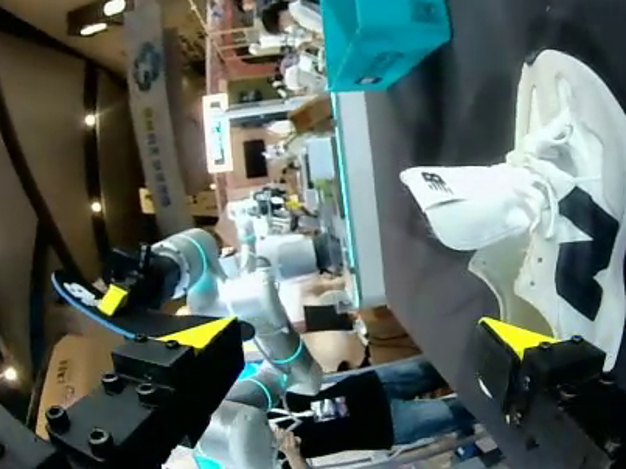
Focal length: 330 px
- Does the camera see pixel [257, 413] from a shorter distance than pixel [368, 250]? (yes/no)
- yes
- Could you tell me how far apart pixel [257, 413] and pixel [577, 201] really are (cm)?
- 54.3 cm
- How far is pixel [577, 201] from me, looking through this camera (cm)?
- 16.6 cm
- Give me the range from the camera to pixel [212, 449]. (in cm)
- 46.0 cm
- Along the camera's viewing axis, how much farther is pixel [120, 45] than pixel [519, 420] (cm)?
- 504.3 cm
